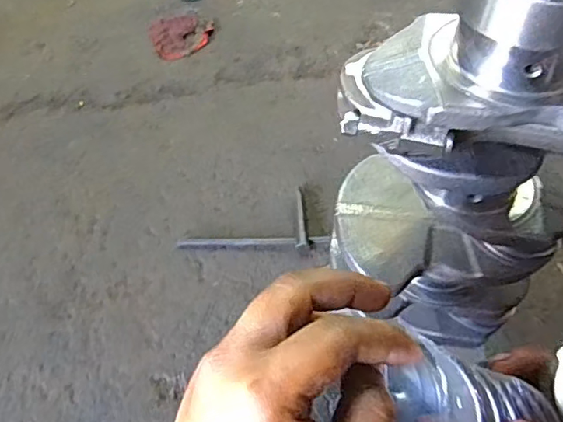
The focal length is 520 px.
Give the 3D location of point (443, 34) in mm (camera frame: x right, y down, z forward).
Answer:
(93, -103, 302)

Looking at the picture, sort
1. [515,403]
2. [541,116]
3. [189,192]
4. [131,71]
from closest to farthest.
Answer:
[515,403] < [541,116] < [189,192] < [131,71]

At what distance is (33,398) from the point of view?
33.07 inches

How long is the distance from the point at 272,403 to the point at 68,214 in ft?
3.149

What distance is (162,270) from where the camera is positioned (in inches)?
39.07

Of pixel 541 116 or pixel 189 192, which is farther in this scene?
pixel 189 192

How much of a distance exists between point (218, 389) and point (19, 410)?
761 mm

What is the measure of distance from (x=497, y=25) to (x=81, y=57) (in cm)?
135.7

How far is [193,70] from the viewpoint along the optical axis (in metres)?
1.348

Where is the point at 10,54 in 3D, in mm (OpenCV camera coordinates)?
(-781, -450, 1397)

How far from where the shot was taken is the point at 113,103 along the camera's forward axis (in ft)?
4.152

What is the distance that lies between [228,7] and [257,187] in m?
0.703

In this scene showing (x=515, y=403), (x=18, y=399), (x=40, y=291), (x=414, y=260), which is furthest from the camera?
(x=40, y=291)

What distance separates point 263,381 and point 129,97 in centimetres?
118.8

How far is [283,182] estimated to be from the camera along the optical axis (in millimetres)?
1132

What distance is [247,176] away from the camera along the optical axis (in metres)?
1.141

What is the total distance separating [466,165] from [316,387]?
0.562 feet

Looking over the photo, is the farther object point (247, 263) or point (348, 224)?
point (247, 263)

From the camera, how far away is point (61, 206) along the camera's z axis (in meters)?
1.068

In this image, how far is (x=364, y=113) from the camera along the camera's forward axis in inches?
11.90

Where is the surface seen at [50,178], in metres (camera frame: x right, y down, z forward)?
(-0.513, -0.072, 1.117)

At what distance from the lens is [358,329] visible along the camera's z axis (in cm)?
22.5
